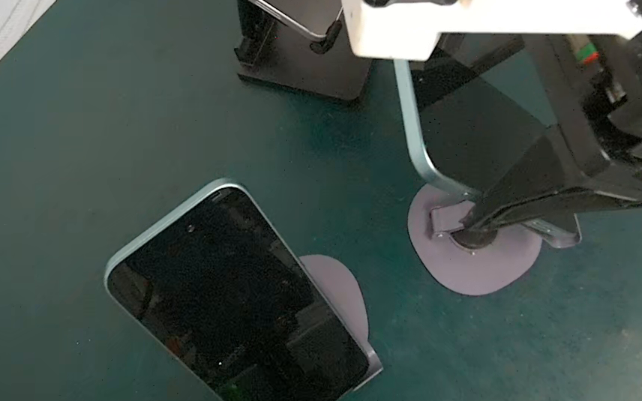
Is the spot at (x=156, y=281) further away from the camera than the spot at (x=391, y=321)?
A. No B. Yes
A. No

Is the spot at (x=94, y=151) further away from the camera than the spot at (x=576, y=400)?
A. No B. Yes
B. Yes

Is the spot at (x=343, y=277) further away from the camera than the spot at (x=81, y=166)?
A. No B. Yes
A. No

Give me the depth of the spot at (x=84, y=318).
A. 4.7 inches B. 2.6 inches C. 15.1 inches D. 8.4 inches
C. 15.1 inches

